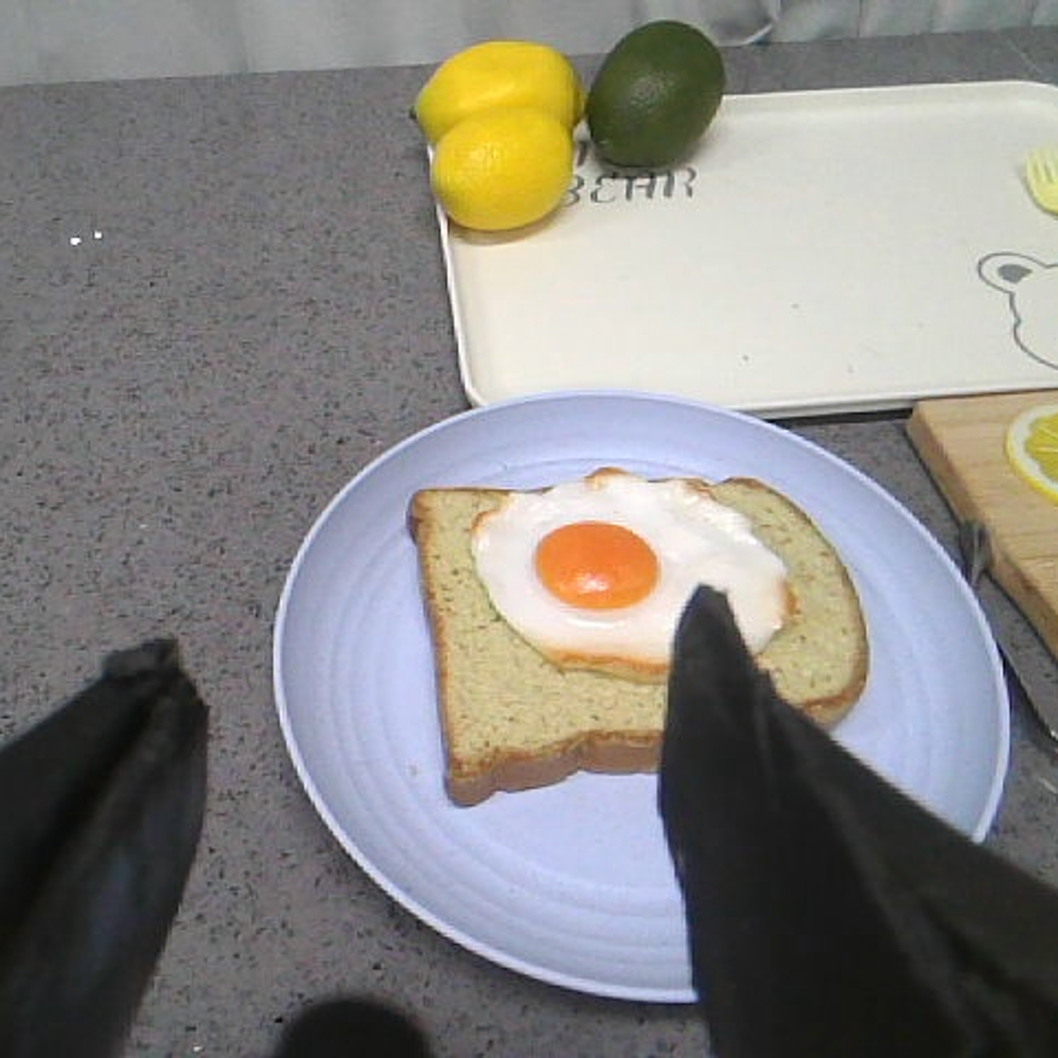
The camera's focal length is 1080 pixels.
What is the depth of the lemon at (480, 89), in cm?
56.3
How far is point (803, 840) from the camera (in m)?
0.087
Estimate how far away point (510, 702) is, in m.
0.333
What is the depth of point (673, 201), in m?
0.568
